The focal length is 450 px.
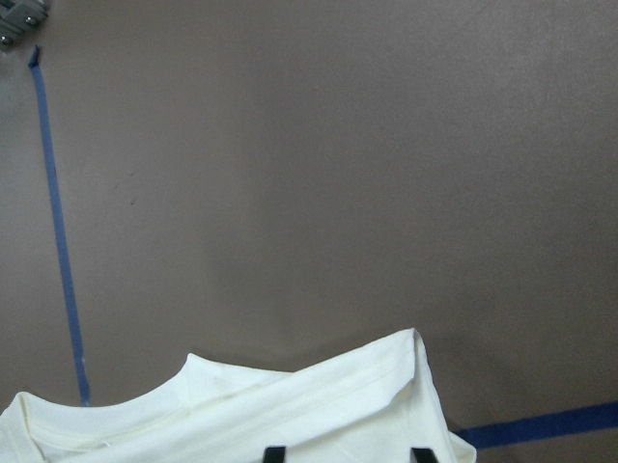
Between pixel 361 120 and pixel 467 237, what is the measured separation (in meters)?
0.09

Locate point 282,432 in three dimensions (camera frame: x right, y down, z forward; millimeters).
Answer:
(-15, 111, 243)

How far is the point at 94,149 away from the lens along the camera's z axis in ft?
1.10

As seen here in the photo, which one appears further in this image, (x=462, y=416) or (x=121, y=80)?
(x=121, y=80)

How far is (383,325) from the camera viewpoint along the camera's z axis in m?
0.23

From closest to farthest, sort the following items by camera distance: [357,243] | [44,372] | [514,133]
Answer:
[514,133], [357,243], [44,372]

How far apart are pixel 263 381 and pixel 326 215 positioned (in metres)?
0.10

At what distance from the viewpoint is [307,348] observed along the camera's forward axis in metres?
0.25

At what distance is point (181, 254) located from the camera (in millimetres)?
290

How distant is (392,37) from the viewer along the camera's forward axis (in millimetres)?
247

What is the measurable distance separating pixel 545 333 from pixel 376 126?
0.434 feet

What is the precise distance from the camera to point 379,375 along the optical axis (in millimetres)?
226

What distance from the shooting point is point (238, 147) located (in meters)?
0.28

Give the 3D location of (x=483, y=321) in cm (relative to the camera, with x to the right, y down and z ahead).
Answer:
(8.2, 4.4, 21.2)

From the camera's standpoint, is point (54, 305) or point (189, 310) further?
point (54, 305)

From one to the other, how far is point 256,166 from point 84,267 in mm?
156

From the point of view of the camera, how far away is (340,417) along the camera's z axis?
231 mm

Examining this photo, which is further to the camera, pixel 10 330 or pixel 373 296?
pixel 10 330

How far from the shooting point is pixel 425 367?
218mm

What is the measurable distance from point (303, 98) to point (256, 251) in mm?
95

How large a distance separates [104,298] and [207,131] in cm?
13.8

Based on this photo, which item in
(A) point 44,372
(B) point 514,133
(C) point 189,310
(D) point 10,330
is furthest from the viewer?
(D) point 10,330

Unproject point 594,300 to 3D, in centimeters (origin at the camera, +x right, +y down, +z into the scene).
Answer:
(12.4, 3.1, 19.4)
